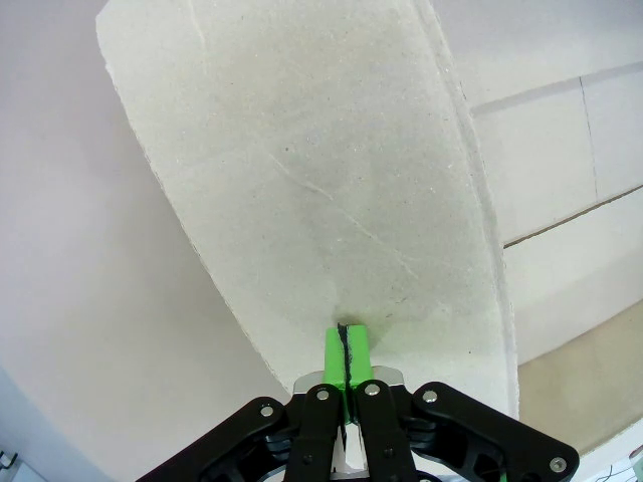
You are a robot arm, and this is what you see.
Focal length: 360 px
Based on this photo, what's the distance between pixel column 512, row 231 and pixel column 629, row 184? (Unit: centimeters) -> 11.6 cm
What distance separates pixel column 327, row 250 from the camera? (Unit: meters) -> 0.128 m
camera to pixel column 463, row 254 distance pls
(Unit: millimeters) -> 119 mm
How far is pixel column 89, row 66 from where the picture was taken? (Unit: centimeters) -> 17.2 cm
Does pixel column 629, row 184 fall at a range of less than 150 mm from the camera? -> no
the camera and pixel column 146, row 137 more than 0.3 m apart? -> no
